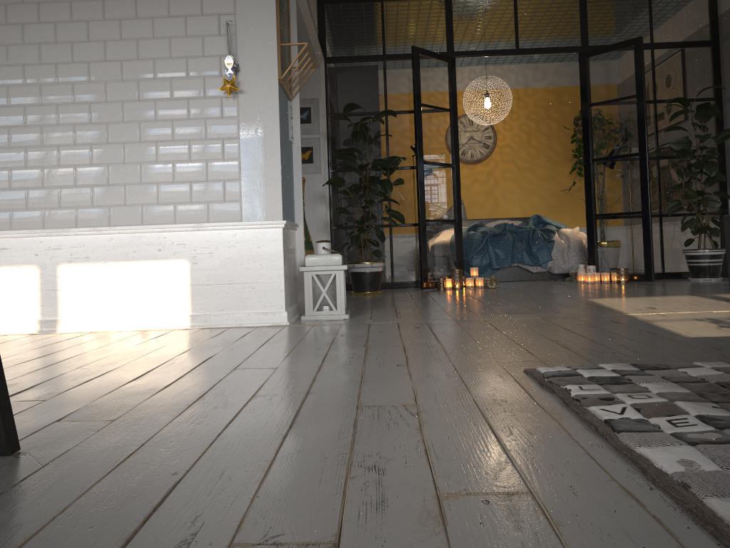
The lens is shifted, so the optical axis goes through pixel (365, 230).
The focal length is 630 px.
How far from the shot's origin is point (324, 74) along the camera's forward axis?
6.40 m

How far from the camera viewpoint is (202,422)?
158cm

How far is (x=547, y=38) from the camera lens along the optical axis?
21.0 feet

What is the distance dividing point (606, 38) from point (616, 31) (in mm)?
124

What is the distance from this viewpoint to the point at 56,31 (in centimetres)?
366

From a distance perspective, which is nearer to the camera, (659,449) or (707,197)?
(659,449)

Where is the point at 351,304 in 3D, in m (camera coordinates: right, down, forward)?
(-0.10, 0.55, 4.74)

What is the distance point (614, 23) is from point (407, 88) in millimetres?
2189

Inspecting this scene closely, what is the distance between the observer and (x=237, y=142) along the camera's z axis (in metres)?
3.62

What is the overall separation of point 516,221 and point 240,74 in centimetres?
537

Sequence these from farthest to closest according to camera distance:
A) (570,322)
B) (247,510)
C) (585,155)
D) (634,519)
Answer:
(585,155)
(570,322)
(247,510)
(634,519)

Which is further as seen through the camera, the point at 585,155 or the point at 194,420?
the point at 585,155

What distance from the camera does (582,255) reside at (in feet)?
21.9

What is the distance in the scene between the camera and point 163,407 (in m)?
1.76

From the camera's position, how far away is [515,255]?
6.72m

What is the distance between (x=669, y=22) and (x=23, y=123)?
19.5ft

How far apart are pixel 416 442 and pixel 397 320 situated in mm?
2264

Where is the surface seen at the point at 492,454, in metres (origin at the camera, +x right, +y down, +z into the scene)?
(0.26, 0.45, 1.26)

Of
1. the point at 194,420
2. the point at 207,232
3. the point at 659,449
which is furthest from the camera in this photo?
the point at 207,232

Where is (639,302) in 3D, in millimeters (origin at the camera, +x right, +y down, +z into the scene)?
(1810, 469, 4154)

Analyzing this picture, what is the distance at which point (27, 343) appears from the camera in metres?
3.21

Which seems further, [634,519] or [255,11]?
[255,11]

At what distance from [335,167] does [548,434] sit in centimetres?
521
